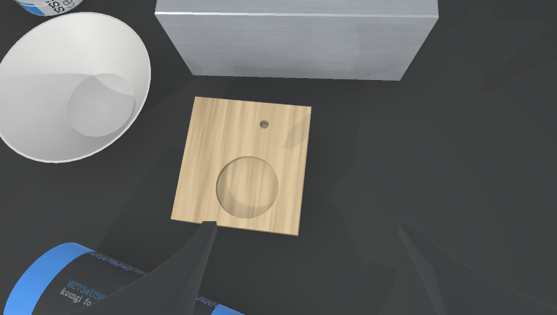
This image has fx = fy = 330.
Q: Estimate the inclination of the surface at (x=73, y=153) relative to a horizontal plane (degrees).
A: 53
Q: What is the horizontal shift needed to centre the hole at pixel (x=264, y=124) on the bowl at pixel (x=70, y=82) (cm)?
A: 13
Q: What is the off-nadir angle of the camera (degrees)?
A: 15
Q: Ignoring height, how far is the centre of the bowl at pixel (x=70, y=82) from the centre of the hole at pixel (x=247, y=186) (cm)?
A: 13
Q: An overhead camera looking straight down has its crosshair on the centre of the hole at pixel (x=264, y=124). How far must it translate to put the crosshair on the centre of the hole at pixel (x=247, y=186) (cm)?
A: 4
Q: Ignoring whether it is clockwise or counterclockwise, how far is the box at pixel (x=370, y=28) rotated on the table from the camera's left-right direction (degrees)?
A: 4
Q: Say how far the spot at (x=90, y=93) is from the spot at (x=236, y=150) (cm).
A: 13
